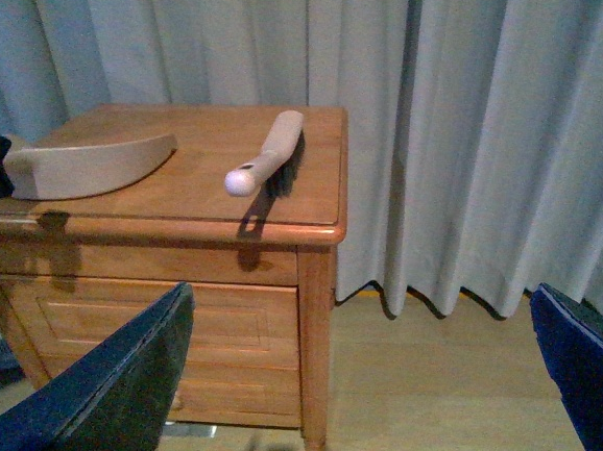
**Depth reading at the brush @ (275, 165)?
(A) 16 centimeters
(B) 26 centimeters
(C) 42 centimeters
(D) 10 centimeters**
C

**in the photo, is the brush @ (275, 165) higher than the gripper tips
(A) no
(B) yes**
B

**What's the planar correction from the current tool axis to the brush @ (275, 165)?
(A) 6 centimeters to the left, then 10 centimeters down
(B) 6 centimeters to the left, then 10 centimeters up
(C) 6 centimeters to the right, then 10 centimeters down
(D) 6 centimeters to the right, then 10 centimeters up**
A

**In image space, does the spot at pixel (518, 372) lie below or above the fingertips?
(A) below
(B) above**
A

